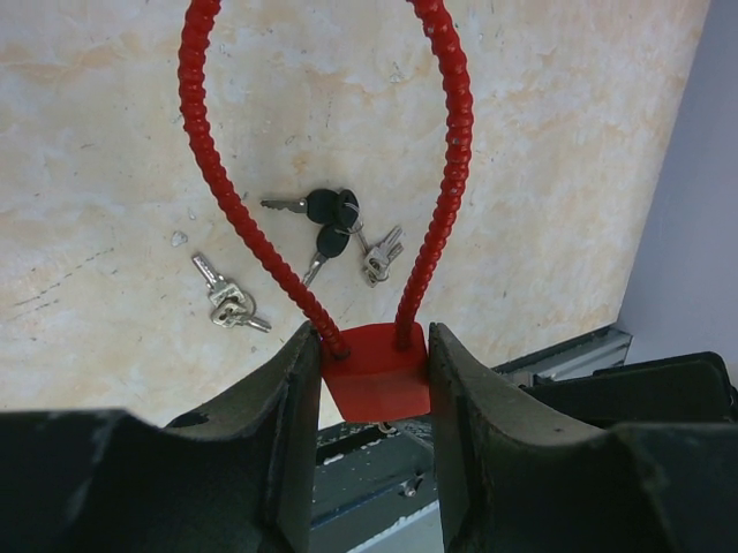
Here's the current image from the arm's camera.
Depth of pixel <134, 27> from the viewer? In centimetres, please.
About 20.3 cm.

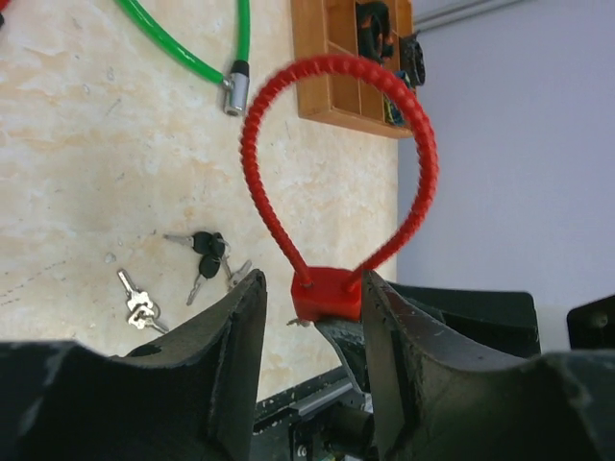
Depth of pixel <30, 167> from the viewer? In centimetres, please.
About 25.0 cm.

